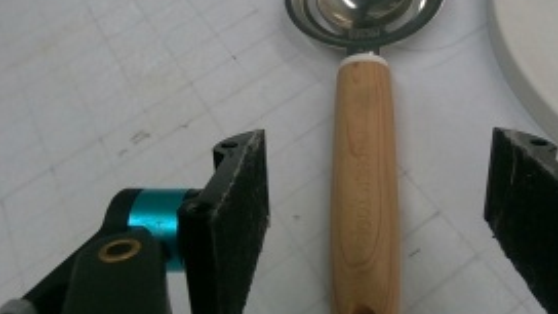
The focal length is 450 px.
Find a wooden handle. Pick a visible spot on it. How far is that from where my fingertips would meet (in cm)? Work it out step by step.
Where the fingertips would meet: pixel (368, 180), depth ~ 11.2 cm
Wooden handle: pixel (364, 206), depth ~ 14.2 cm
Ahead = object depth - fingertip depth = 14.2 - 11.2 = 3.0 cm
Right of the fingertips ~ 0.1 cm
Down from the fingertips ~ 1.0 cm
Straight-line distance = sqrt(ahead**2 + right**2 + down**2) = sqrt(3.0**2 + 0.1**2 + 1.0**2) = 3.2 cm
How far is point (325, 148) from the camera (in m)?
0.176
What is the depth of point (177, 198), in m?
0.080
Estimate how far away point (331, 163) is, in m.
0.172
